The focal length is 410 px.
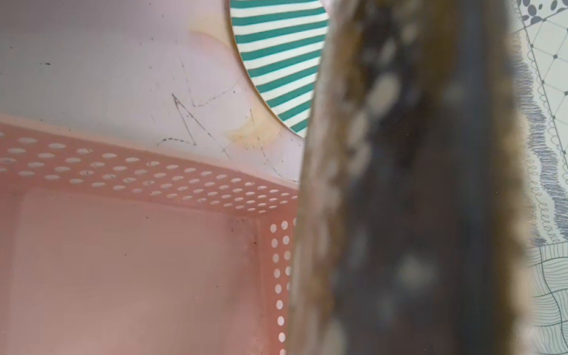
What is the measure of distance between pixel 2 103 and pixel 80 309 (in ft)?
0.47

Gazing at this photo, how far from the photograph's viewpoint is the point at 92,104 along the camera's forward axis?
35.0cm

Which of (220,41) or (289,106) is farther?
(289,106)

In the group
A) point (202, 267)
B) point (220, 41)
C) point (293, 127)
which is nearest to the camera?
point (202, 267)

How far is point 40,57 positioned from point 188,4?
0.560 feet

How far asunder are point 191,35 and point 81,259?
0.24 m

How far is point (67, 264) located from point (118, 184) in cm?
6.2

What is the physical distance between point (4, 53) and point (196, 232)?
0.19 meters

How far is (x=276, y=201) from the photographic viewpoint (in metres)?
0.40

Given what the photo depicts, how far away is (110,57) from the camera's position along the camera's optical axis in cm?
37.3

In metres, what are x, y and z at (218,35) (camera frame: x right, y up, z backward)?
(-0.069, 0.148, -0.474)

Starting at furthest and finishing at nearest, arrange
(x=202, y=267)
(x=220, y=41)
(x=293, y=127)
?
(x=293, y=127)
(x=220, y=41)
(x=202, y=267)

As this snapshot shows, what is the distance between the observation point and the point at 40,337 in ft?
0.92

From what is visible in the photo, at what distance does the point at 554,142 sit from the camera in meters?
0.64

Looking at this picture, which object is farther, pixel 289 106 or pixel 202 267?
pixel 289 106

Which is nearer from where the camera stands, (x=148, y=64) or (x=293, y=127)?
(x=148, y=64)

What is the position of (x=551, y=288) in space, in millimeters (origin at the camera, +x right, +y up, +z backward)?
(491, -190, -696)

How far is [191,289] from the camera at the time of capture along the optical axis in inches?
14.39

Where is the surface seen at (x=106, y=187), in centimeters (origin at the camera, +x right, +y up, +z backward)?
(-12.8, -0.7, -32.0)

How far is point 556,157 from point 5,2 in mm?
737

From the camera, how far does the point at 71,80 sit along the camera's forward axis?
34.4 centimetres

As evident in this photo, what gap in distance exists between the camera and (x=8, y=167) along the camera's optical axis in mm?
269

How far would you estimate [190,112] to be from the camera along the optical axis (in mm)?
418
